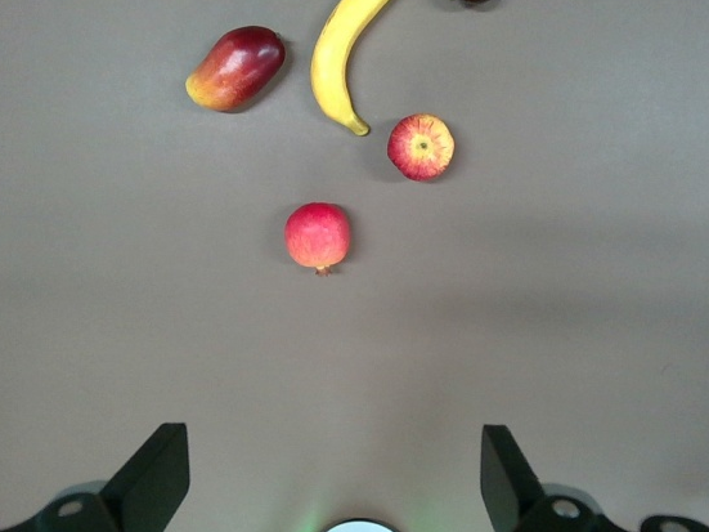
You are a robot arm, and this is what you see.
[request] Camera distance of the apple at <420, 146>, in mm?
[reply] The apple at <420, 146> sits about 539 millimeters away.
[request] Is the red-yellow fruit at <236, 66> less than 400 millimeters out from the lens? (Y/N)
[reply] N
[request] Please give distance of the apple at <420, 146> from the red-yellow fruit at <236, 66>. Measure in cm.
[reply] Roughly 22.0 centimeters in a straight line.
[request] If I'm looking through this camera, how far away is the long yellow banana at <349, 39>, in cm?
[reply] Close to 55.0 centimeters.
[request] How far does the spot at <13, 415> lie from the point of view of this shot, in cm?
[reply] Depth: 73.3 centimeters.
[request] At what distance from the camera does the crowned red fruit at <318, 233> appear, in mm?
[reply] Close to 568 millimeters.
